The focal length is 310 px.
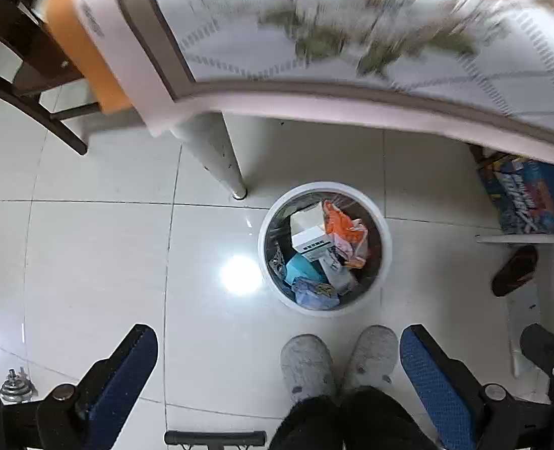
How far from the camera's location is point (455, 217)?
33.27 inches

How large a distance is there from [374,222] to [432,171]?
43.6 centimetres

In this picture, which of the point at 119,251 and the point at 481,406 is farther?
the point at 119,251

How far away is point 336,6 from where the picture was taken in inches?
5.37

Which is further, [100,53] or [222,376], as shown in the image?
[222,376]

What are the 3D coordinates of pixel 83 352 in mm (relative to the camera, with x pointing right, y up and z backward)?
(-631, -408, -802)

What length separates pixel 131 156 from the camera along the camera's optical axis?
2.908 ft

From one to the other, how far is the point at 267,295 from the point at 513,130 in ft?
2.351

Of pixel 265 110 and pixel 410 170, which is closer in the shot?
pixel 265 110

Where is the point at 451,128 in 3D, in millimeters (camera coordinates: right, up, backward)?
(153, 86, -231)

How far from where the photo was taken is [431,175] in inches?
34.01

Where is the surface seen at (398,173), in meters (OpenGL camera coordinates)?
(0.362, 0.157, -0.865)

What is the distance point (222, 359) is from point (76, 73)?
795 millimetres

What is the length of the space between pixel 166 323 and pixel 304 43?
0.828 metres

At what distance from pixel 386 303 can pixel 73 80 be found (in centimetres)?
95.2

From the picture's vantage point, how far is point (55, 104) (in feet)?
3.037

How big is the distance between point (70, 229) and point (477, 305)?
1340 millimetres

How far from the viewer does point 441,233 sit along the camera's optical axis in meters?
0.839

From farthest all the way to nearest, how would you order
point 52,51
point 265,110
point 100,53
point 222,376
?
point 222,376 → point 52,51 → point 265,110 → point 100,53

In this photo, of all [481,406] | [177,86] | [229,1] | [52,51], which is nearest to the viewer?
[481,406]

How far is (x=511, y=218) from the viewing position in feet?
2.518

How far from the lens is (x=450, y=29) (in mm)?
133

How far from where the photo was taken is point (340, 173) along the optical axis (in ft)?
2.844
